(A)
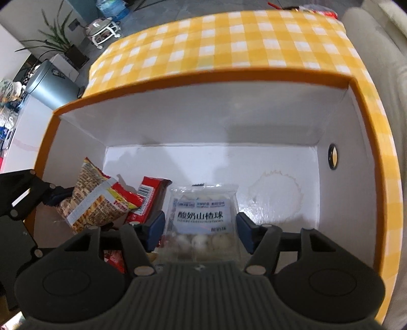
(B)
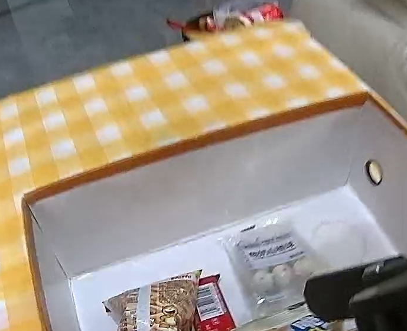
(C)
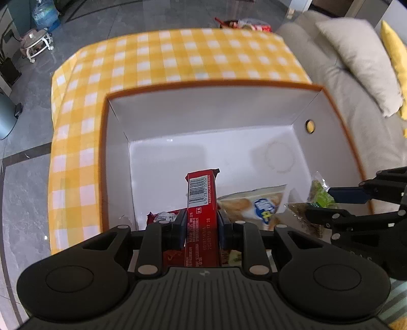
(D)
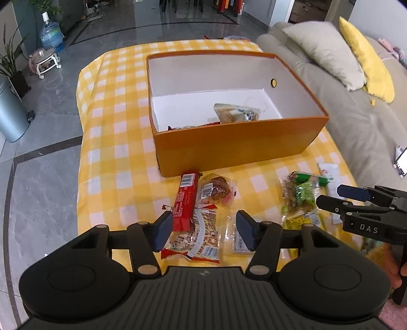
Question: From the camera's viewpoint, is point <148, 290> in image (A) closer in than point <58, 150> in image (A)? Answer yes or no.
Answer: Yes.

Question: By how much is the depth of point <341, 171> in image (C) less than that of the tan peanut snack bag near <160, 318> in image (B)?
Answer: 57 mm.

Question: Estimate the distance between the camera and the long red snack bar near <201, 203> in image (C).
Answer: About 148 mm.

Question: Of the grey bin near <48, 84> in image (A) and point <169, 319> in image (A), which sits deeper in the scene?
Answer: The grey bin near <48, 84> in image (A).

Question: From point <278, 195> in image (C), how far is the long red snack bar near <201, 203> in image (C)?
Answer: About 128 mm.

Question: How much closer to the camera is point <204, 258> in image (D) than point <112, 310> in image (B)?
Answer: 79 mm.

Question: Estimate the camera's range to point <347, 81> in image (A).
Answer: About 90 mm.

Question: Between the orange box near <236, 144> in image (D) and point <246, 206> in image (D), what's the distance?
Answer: About 104 mm.

